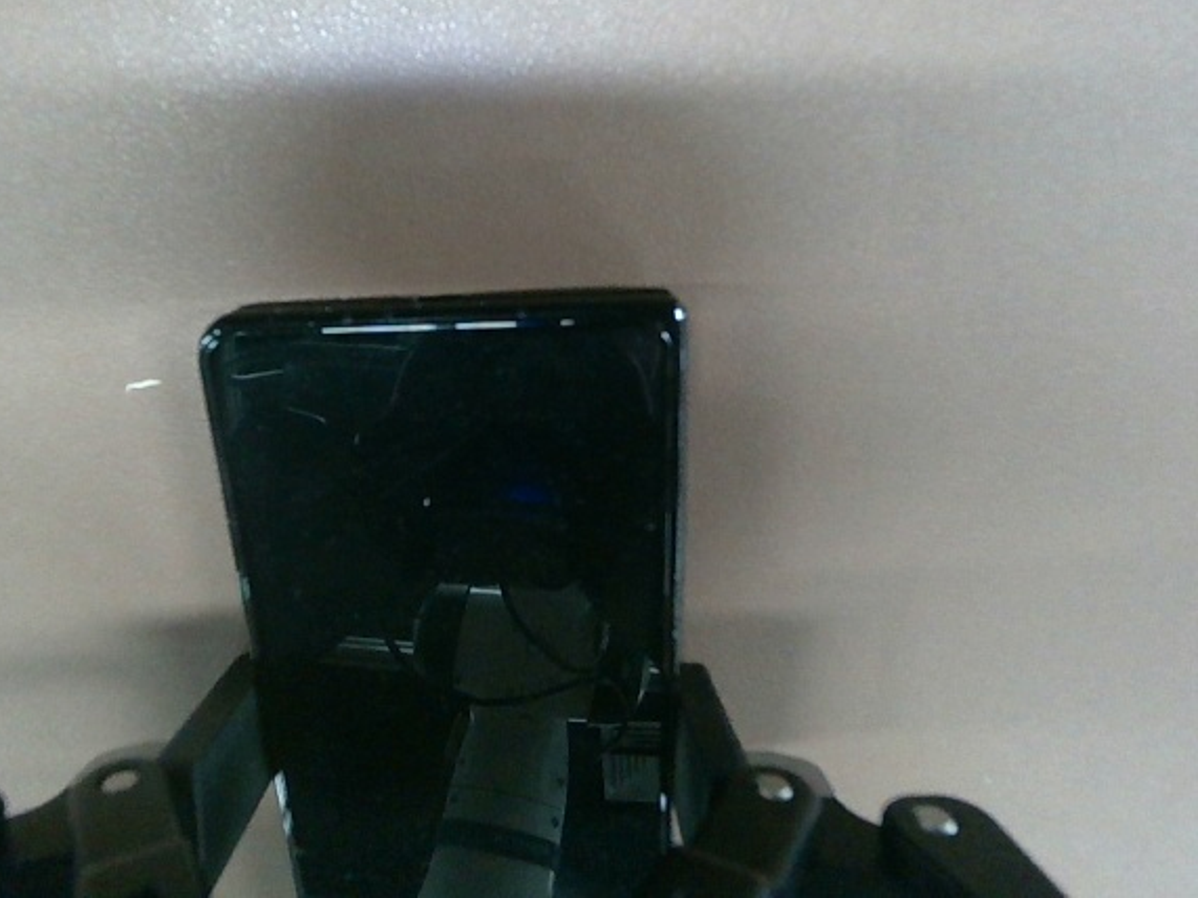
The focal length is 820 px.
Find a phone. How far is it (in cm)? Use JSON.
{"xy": [450, 468], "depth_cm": 12.0}
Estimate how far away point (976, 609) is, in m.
0.145
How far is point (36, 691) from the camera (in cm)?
14.6
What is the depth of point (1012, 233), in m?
0.123
